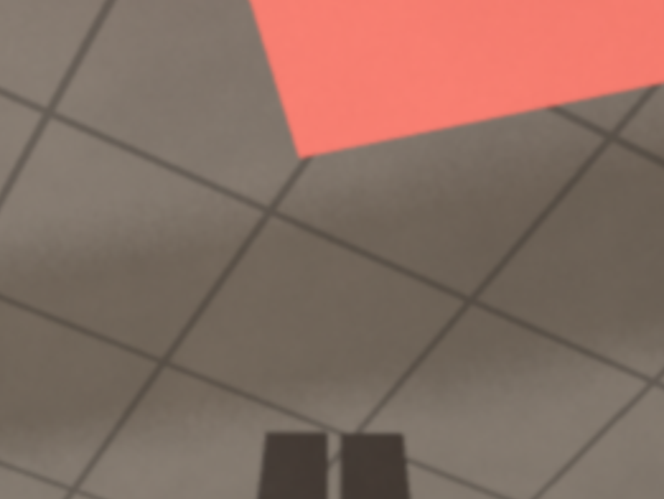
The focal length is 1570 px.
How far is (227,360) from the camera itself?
0.36 meters

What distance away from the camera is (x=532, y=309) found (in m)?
0.35

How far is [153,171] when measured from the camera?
0.32 m

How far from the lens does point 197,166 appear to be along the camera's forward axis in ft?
1.06

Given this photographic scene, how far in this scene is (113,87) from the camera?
30.9cm
